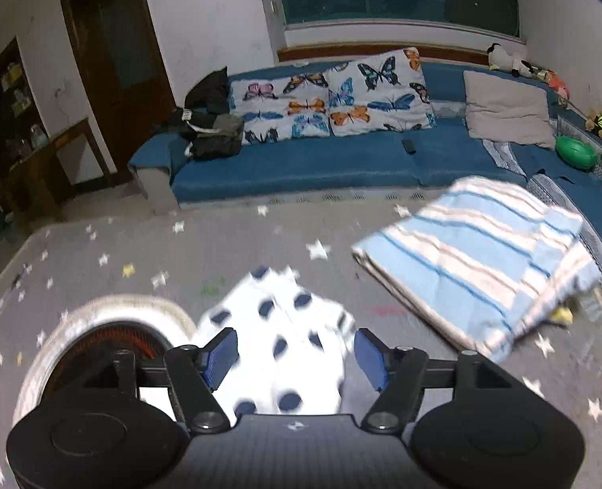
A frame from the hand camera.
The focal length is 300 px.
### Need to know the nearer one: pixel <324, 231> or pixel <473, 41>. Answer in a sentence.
Between pixel <473, 41> and pixel <324, 231>, the nearer to the camera turns out to be pixel <324, 231>.

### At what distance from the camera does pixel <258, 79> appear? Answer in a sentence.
The distance from the camera to pixel <258, 79> is 1.62 meters.

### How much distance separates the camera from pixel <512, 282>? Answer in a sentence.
The photo places pixel <512, 282> at a depth of 0.21 meters.

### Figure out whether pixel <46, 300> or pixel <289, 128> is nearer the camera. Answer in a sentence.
Between pixel <46, 300> and pixel <289, 128>, the nearer to the camera turns out to be pixel <46, 300>.

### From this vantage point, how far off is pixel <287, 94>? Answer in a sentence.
Pixel <287, 94> has a depth from the camera of 1.58 meters.

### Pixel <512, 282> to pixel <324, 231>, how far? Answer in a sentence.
Between pixel <512, 282> and pixel <324, 231>, the distance is 0.24 meters.

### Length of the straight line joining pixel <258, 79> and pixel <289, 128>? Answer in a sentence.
Measured point to point, pixel <258, 79> and pixel <289, 128> are 0.44 meters apart.

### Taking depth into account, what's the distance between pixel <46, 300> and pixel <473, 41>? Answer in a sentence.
A straight line from pixel <46, 300> to pixel <473, 41> would be 2.85 meters long.

